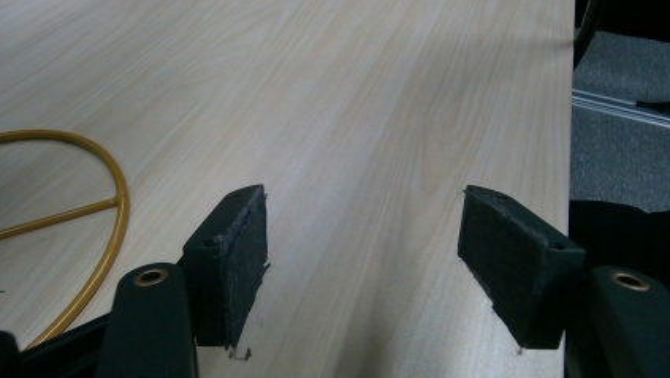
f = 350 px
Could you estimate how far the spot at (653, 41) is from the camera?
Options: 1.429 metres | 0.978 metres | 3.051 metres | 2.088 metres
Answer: 1.429 metres
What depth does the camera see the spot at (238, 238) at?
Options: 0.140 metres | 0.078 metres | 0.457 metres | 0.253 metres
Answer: 0.078 metres
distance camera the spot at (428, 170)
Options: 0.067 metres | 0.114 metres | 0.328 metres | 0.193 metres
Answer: 0.193 metres
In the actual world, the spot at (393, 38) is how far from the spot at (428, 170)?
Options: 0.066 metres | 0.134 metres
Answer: 0.134 metres
